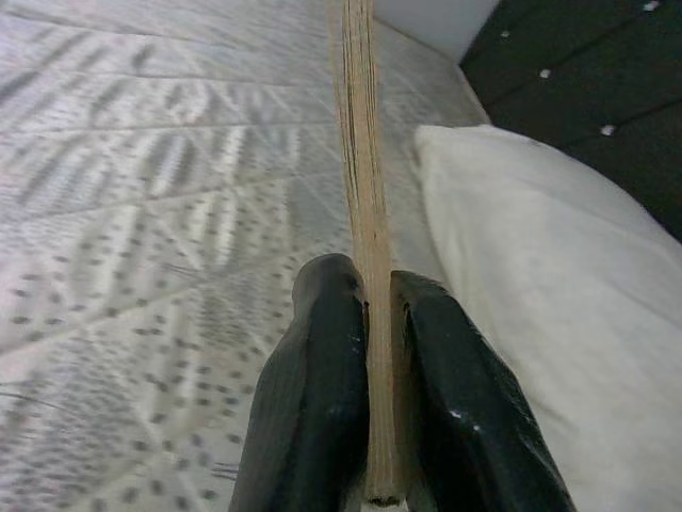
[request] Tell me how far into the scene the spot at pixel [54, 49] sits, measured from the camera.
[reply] approx. 0.471m
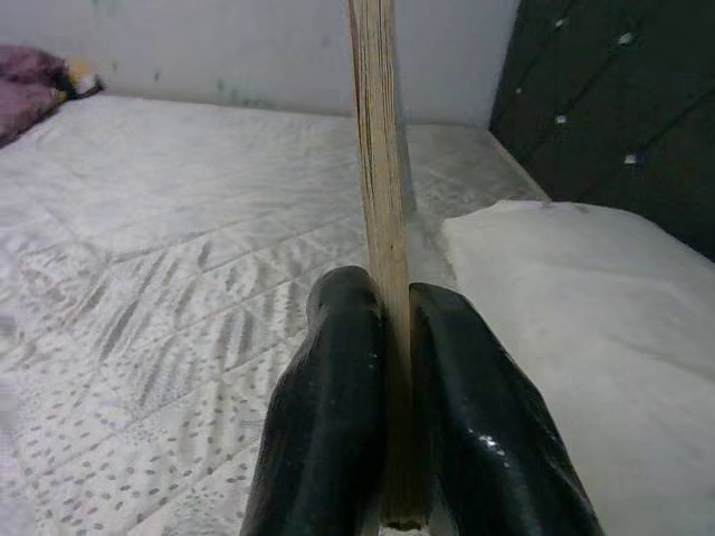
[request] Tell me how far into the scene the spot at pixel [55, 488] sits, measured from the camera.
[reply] approx. 0.421m
